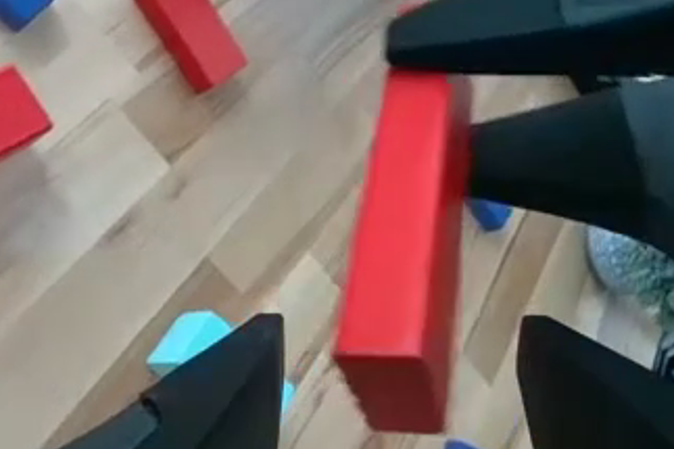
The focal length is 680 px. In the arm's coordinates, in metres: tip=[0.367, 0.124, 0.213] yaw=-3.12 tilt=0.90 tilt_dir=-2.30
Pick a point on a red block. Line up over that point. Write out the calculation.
Red block: pixel (405, 247)
Spot straight below the gripper: (413, 350)
Gap right in the image: about 0.001 m
Gap up in the image: about 0.018 m
Image right, in the arm's axes = (cos(yaw), sin(yaw)) = (cos(-3.12), sin(-3.12)) = (-1.000, -0.022)
Image up, in the arm's axes = (-sin(yaw), cos(yaw)) = (0.022, -1.000)
Move = gap right * image right + gap up * image up = 0.001 * (-1.000, -0.022) + 0.018 * (0.022, -1.000) = (-0.001, -0.018) m
New position = tip + move = (0.367, 0.124) + (-0.001, -0.018) = (0.366, 0.106) m
Length of the move = sqrt((-0.001)^2 + (-0.018)^2) = 0.018 m
Lined up before moving (within 0.02 m)? 0.018 < 0.02, so yes
